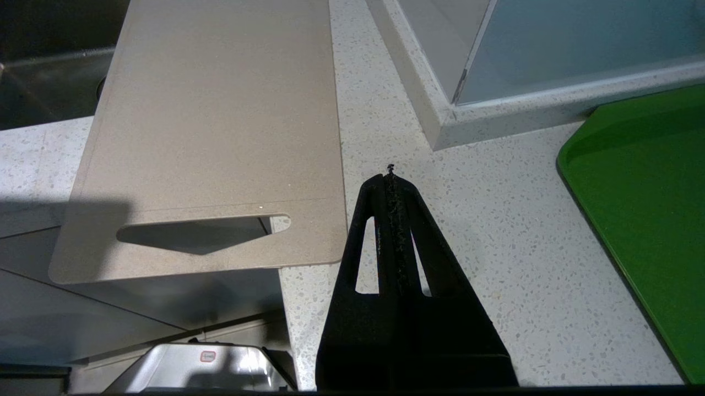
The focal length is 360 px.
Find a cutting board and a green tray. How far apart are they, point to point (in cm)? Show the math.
Cutting board: at (220, 120), depth ~ 38.2 cm
Green tray: at (650, 209), depth ~ 33.0 cm
Difference across the image ~ 43.3 cm
Depth difference = 38.2 - 33.0 = 5.2 cm
Total distance = sqrt(difference across the image**2 + depth difference**2) = sqrt(43.3**2 + 5.2**2) = 43.6 cm
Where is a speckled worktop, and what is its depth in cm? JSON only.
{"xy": [495, 247], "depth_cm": 31.6}
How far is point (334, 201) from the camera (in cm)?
33.9
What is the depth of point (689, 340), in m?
0.28
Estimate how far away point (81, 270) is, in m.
0.30
